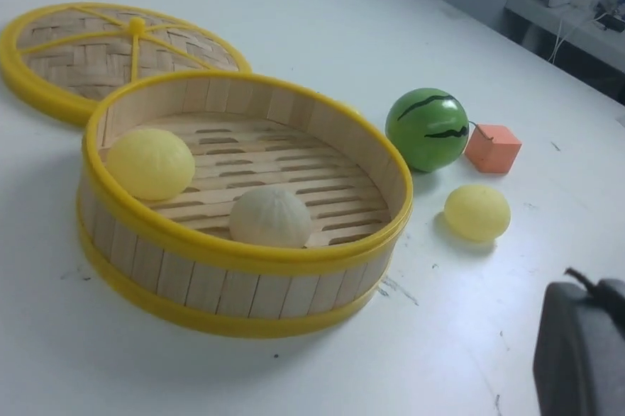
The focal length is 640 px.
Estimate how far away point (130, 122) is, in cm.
45.4
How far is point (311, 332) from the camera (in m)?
0.39
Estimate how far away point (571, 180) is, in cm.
66.5
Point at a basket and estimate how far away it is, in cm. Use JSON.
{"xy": [267, 133], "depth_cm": 51.5}
